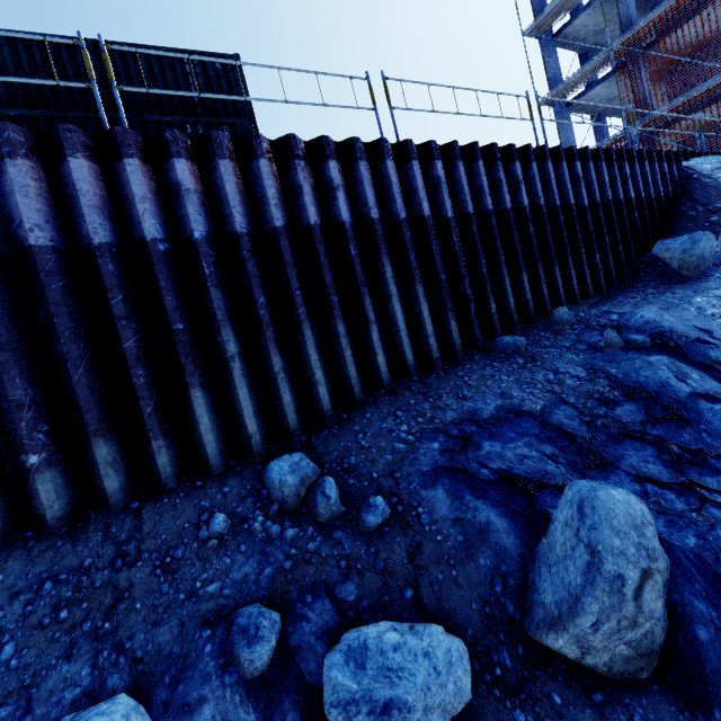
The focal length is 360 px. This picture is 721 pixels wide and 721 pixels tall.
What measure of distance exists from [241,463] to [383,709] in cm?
284

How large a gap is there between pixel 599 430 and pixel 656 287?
513 cm

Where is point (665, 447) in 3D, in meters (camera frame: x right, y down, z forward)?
(3.30, 0.95, 3.91)

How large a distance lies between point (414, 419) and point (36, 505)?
408 centimetres

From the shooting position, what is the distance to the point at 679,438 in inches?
156

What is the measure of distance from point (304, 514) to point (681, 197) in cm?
1257

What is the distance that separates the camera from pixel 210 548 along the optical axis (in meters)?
3.43

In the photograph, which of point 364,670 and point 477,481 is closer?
point 364,670

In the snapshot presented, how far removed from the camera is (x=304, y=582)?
3.18 metres

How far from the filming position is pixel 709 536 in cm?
291

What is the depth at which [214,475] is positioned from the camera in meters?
4.16

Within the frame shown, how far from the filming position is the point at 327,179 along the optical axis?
513 centimetres

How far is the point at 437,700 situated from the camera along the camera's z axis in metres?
2.12

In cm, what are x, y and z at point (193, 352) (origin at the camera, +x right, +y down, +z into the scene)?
(-195, -10, 420)

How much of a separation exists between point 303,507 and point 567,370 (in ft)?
13.4

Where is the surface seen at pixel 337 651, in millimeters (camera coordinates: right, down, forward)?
(-153, 1931, 2391)

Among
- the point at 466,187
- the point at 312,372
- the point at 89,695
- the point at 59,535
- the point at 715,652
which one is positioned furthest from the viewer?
the point at 466,187

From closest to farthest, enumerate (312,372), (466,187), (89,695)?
(89,695)
(312,372)
(466,187)

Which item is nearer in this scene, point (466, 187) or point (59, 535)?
point (59, 535)

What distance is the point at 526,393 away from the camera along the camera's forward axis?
4938 millimetres

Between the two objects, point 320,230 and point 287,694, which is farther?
point 320,230

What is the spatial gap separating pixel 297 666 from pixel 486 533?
6.00ft

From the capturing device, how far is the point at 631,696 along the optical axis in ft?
7.50
